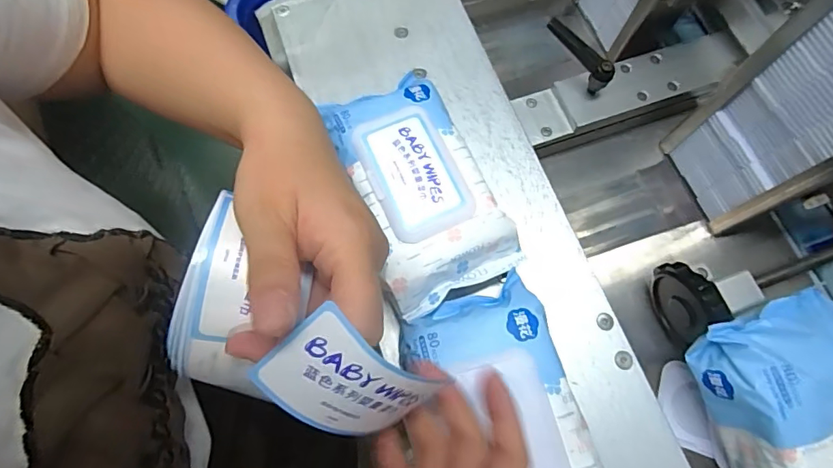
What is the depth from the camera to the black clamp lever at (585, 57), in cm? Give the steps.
Opposite edges: (553, 16), (600, 92)
Actual span parallel to the image plane ≈ 7.8 cm
Span in pixels = sqrt((600 - 553)^2 + (92 - 16)^2) = 89 px
Focal length ≈ 490 px
Distance = focal length * actual span / span in pixels = 490 * 7.8 / 89 = 42.9 cm
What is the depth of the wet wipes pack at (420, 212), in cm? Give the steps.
Opposite edges: (406, 74), (486, 283)
Actual span parallel to the image plane ≈ 17.1 cm
Span in pixels = sqrt((486 - 406)^2 + (283 - 74)^2) = 224 px
Distance = focal length * actual span / span in pixels = 490 * 17.1 / 224 = 37.4 cm
